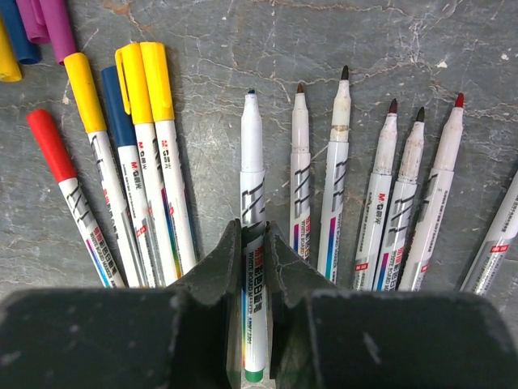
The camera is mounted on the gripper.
1. Determine the length of the red cap.
A ruler laid along the red cap would read about 1.6 inches.
2. For the red cap and the uncapped pen, whose distance to the camera is larger?
Measured from the camera, the farther of the red cap and the uncapped pen is the red cap.
3. the red cap, width
For the red cap, the width is 0.5 inches.
